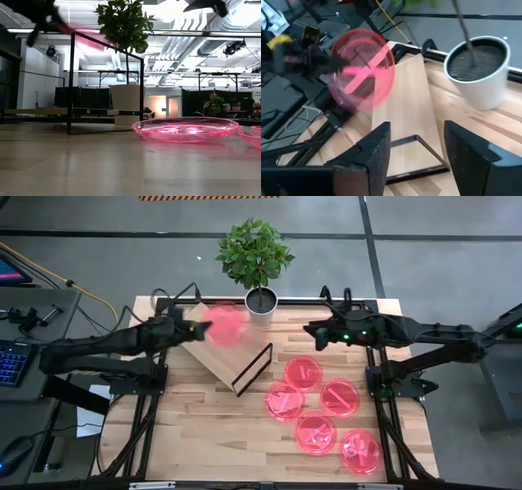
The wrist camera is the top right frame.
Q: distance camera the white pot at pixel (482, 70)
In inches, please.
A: ~14.1 in
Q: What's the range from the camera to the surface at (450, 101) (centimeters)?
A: ~50.5 cm
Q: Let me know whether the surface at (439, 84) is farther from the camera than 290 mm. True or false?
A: true
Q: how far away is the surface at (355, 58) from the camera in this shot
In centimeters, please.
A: ~39.5 cm
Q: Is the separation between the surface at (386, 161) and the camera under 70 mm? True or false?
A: false
